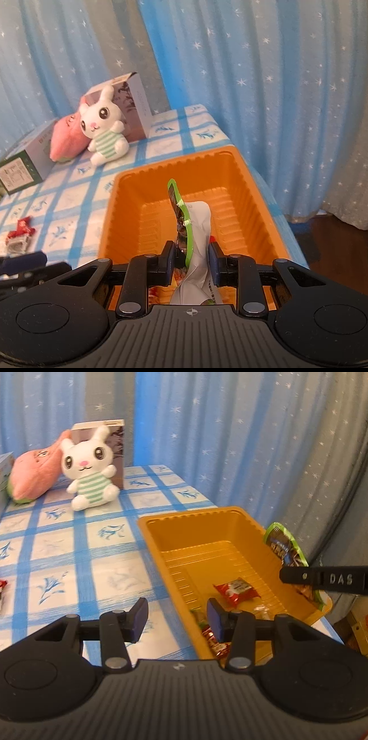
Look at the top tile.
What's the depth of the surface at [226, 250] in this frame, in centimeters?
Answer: Approx. 28.0 centimeters.
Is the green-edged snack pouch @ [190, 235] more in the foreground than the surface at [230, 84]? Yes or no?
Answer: Yes.
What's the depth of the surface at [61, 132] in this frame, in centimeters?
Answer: Approx. 57.7 centimeters.
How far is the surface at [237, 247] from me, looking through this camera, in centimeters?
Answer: Approx. 28.0 centimeters.
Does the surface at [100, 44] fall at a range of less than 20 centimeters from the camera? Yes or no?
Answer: No.
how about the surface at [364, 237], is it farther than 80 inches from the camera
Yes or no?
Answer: No.
